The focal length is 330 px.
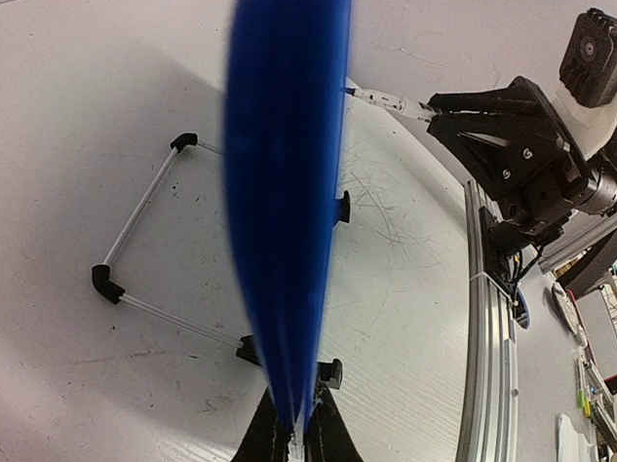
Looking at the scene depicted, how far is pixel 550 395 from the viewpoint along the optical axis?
42.3 cm

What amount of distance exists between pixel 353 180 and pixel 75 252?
0.307 meters

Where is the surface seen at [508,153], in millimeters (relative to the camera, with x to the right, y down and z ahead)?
(127, -48, 180)

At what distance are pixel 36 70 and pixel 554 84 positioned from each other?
0.798 m

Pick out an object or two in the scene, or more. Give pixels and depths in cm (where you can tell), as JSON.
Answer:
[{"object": "wire stand", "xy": [107, 285]}, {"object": "blurred blue band", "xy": [284, 192]}, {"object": "aluminium rail", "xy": [488, 338], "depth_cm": 36.7}]

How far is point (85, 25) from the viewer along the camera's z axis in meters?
0.273

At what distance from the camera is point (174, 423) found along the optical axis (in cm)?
15.4

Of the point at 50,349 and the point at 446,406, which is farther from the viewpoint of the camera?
the point at 446,406

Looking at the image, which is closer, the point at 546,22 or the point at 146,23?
the point at 146,23

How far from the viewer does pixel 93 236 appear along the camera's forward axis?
0.598 ft

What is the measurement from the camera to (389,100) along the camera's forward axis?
16.8cm

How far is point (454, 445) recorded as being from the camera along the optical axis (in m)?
0.256

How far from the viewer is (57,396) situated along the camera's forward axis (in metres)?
0.124

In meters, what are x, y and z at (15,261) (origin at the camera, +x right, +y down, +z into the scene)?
(-0.173, 0.019, 0.142)

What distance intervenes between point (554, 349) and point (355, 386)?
56.4 cm

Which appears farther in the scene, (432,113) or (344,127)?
(344,127)

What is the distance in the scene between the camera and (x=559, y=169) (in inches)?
6.58

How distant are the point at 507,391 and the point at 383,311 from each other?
21.4cm
